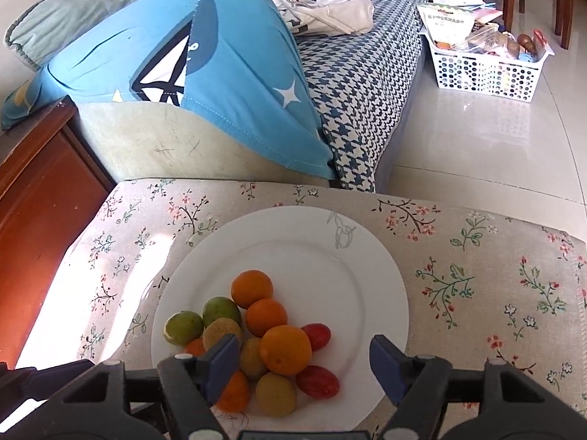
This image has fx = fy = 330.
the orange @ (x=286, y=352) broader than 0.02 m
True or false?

true

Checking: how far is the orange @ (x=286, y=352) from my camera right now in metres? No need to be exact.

around 0.20 m

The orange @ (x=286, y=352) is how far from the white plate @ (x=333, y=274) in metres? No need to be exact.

around 0.08 m

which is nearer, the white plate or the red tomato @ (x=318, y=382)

the red tomato

